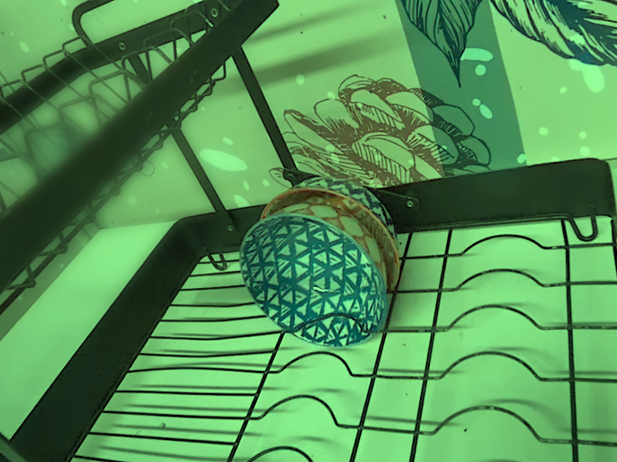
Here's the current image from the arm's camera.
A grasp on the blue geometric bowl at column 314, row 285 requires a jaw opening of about 114mm.
